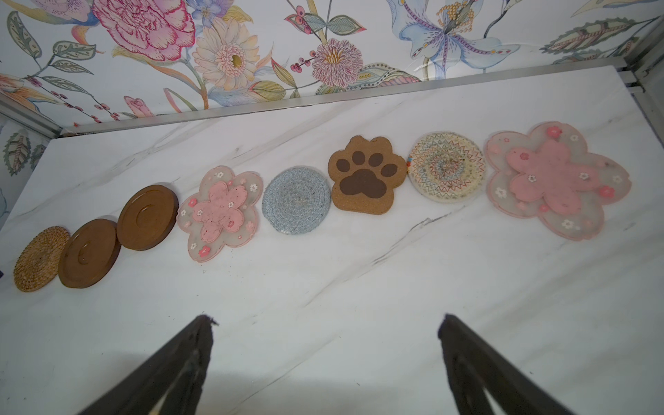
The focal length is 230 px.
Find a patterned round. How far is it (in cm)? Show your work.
Pixel: (296, 196)
Endpoints: (272, 225), (322, 175)
Size in the image = √((322 − 272)² + (225 − 175)²) = 71 px
Physical size ≈ 10.4 cm
Depth = focal length × physical size / size in the image = 230 × 10.4 / 71 = 33.7 cm
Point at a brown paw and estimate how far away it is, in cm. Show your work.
Pixel: (365, 169)
Endpoints: (328, 172), (405, 177)
Size in the image = √((405 − 328)² + (177 − 172)²) = 77 px
Physical size ≈ 11.4 cm
Depth = focal length × physical size / size in the image = 230 × 11.4 / 77 = 34.1 cm
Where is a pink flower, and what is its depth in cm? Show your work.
Pixel: (150, 26)
Endpoints: (107, 30), (194, 30)
Size in the image = 194 − 107 = 87 px
Physical size ≈ 14.6 cm
Depth = focal length × physical size / size in the image = 230 × 14.6 / 87 = 38.6 cm
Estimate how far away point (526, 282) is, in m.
0.264
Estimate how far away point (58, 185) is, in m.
0.485
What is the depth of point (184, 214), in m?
0.393
